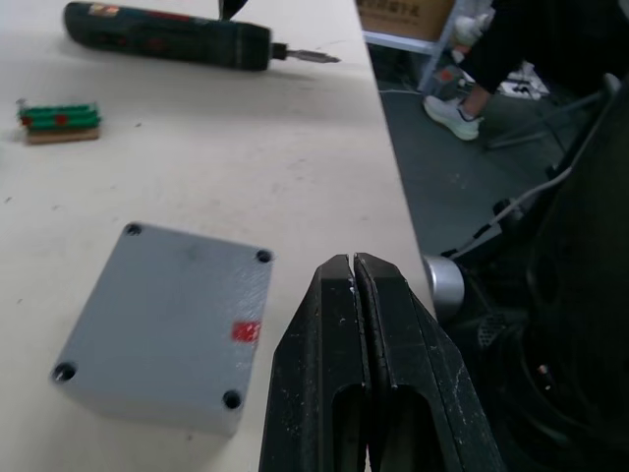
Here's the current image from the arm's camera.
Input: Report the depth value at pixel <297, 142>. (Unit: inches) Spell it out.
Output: Twelve inches.
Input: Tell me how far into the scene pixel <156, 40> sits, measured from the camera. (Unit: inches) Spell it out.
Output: Thirteen inches.
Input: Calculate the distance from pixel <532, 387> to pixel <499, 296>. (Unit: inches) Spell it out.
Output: Six inches.
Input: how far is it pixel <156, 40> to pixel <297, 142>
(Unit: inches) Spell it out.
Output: Six inches.
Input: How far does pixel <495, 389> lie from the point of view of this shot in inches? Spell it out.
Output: Twelve inches.
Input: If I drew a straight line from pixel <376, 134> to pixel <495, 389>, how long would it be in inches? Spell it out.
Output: Nine inches.
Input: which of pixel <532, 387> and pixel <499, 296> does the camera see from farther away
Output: Pixel <499, 296>.
